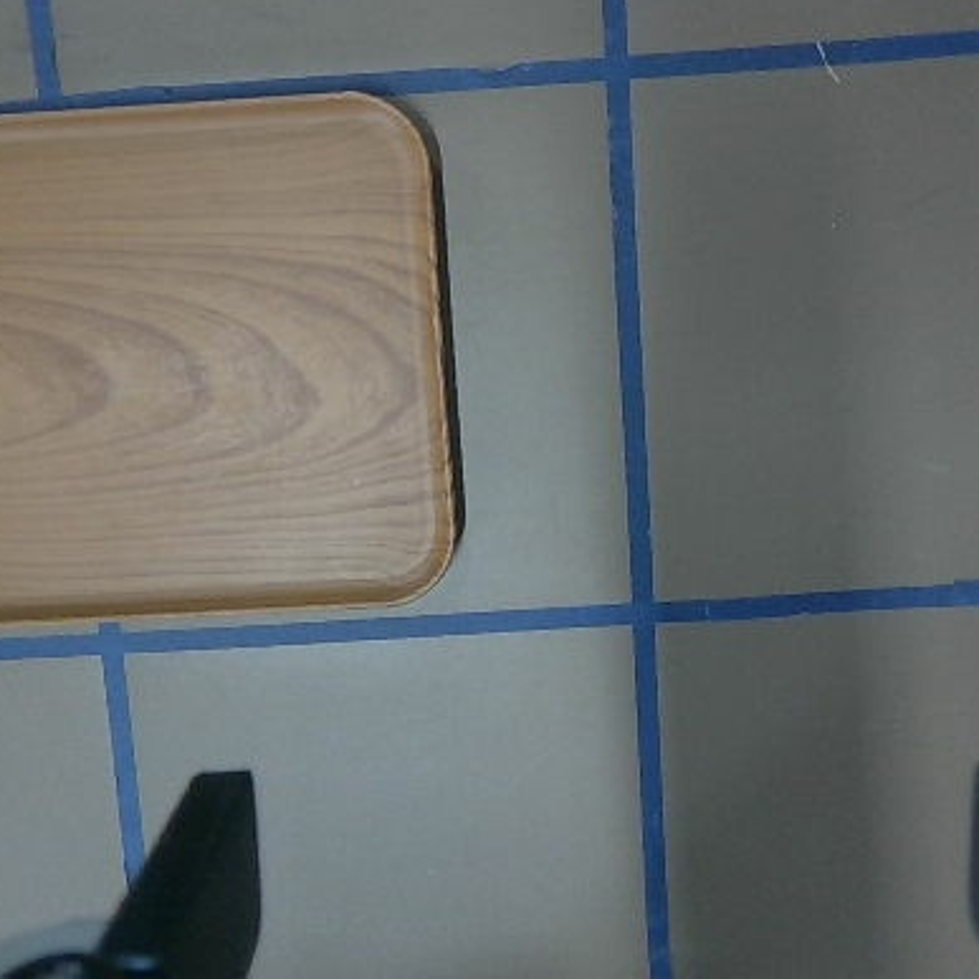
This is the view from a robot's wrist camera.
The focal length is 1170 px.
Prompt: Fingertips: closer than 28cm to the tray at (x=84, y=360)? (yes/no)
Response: No

